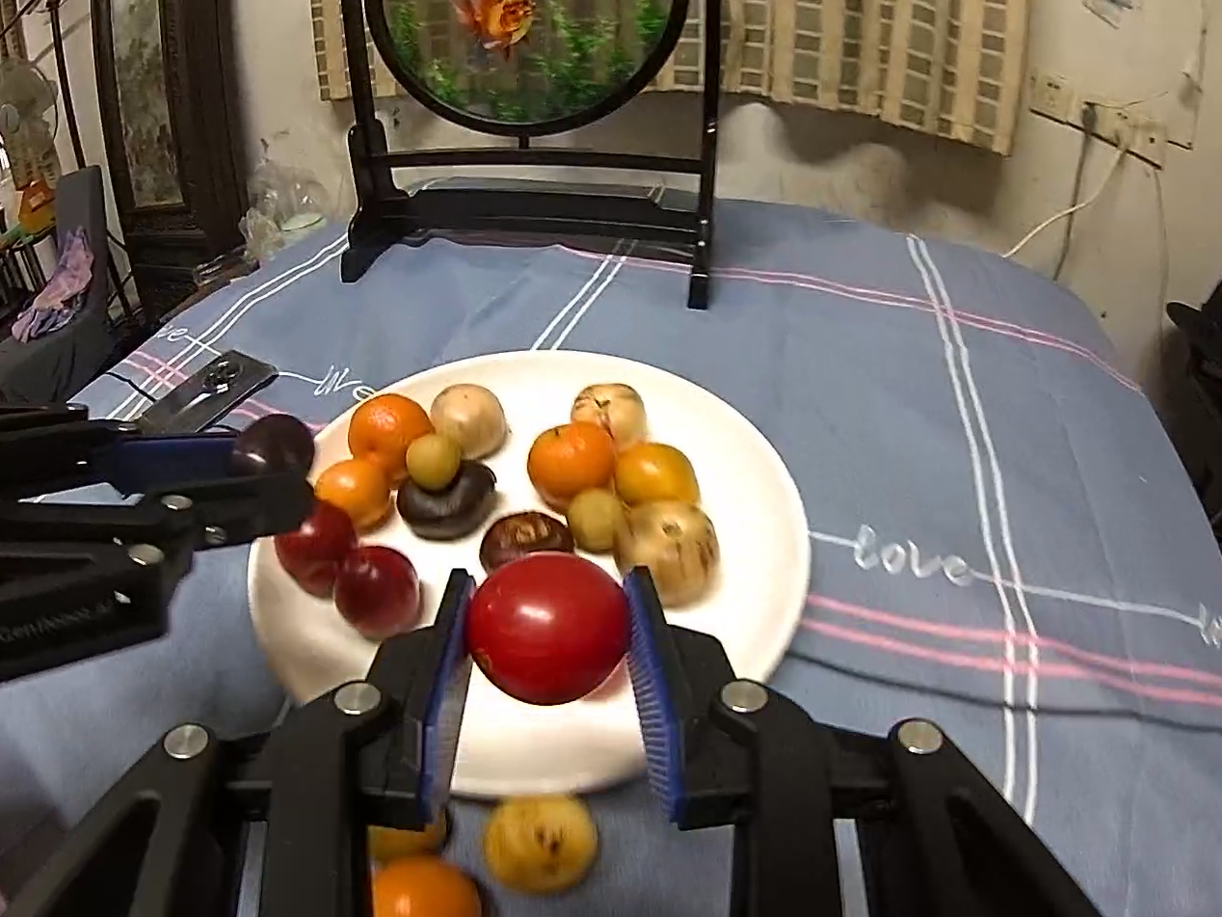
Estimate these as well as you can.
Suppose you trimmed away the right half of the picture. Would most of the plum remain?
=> yes
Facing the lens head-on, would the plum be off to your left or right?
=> right
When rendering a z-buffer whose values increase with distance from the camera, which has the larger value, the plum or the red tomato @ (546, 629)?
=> the plum
